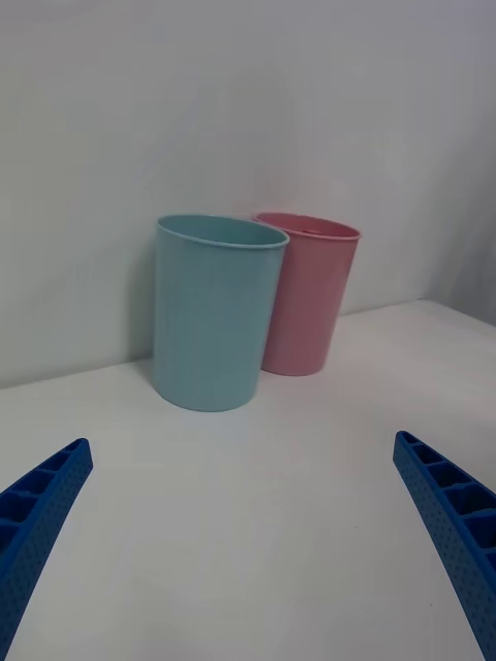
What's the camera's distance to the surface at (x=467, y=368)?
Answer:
About 731 millimeters.
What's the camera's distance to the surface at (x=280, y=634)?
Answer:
About 284 millimeters.
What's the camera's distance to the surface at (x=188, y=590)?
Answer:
About 304 millimeters.
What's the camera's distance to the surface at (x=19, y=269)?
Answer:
About 470 millimeters.
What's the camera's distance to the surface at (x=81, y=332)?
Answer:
About 544 millimeters.
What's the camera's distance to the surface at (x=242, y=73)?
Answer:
About 536 millimeters.
